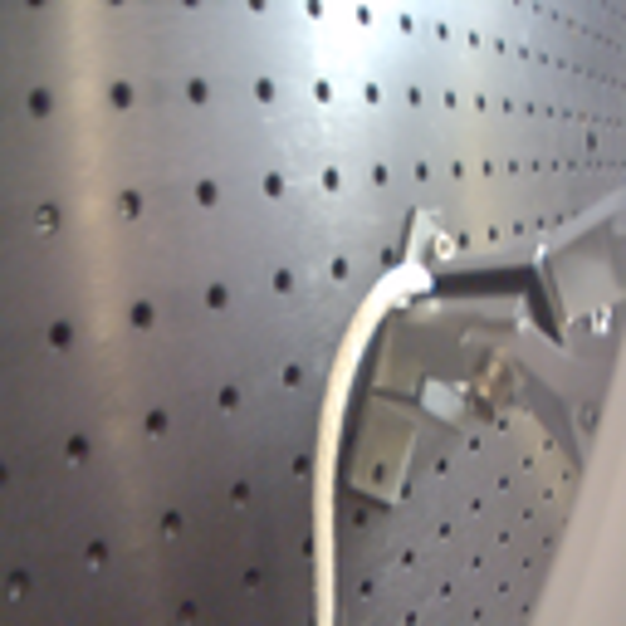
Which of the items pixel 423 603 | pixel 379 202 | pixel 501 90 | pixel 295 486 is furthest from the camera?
pixel 501 90

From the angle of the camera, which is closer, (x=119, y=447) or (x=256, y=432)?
(x=119, y=447)

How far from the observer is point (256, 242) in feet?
0.547

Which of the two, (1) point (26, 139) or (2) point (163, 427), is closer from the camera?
(1) point (26, 139)

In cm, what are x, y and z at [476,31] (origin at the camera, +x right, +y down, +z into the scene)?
(8.0, -10.8, 23.6)

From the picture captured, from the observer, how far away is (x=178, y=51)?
14.8 cm

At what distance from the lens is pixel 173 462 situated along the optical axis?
15.1 centimetres

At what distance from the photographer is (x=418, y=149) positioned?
0.692 feet

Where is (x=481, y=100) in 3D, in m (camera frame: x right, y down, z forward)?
(0.082, -0.082, 0.241)

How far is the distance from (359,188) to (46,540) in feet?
0.462

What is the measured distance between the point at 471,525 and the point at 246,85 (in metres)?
0.186

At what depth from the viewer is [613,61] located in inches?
13.87

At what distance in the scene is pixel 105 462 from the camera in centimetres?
13.8

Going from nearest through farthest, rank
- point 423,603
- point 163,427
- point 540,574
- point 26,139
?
point 26,139 → point 163,427 → point 423,603 → point 540,574

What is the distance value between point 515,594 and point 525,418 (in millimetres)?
81

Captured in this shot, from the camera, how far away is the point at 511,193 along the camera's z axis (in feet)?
0.833

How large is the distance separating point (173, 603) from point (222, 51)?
0.443ft

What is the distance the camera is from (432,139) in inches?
8.51

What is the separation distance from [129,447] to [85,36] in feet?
0.300

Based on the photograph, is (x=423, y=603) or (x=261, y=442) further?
(x=423, y=603)

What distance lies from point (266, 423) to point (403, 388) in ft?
0.189

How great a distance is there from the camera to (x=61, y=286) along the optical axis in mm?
130

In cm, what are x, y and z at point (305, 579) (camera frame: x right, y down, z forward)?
(-0.4, 7.3, 18.2)
